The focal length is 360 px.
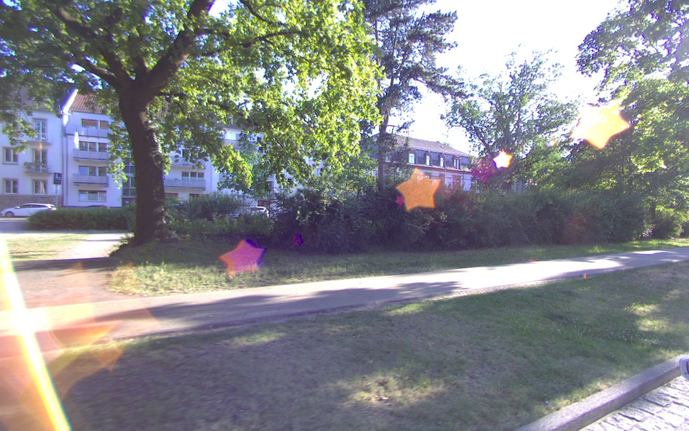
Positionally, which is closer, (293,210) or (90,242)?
(293,210)

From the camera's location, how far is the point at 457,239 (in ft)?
38.6

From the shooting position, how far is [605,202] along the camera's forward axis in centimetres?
1688

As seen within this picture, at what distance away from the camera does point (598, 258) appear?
10.6 meters

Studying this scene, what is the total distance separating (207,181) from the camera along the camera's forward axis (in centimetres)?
4809

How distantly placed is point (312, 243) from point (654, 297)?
278 inches

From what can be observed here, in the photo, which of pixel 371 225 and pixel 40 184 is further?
pixel 40 184

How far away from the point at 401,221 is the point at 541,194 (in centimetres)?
853

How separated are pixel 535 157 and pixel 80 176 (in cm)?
5515

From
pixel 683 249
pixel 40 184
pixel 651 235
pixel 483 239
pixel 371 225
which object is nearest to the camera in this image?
pixel 371 225

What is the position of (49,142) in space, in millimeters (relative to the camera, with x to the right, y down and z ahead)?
(-33593, -7958, 41341)

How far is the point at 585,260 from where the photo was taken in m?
10.2

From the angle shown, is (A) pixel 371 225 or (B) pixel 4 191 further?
(B) pixel 4 191

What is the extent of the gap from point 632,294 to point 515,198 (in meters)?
7.41

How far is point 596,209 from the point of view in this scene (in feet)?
51.8

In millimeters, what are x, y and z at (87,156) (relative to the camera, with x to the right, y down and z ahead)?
(-30246, -6612, 42762)

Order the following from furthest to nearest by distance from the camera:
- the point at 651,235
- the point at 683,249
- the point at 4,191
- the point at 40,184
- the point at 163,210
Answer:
the point at 40,184, the point at 4,191, the point at 651,235, the point at 683,249, the point at 163,210

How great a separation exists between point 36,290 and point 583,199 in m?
18.1

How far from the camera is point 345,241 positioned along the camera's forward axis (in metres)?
10.0

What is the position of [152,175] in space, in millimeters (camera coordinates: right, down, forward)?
(-4808, -967, 9073)

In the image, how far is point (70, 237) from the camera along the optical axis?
16.2 metres

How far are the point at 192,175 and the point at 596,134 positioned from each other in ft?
144

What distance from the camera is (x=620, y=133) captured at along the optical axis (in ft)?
72.0
